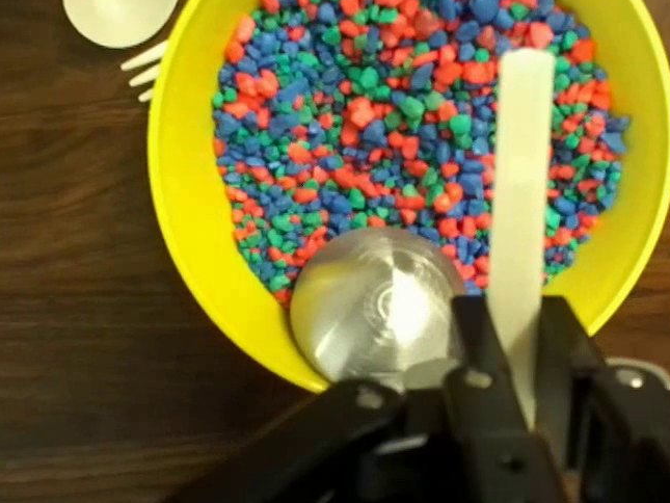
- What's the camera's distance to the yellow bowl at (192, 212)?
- Close to 26.3 cm.
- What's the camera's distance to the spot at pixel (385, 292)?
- Close to 25.9 cm.
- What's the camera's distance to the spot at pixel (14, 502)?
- Close to 33.6 cm.
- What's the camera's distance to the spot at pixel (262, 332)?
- Close to 26.7 cm.
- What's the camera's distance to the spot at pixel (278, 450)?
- Close to 10.7 cm.
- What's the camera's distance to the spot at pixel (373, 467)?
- Close to 11.6 cm.
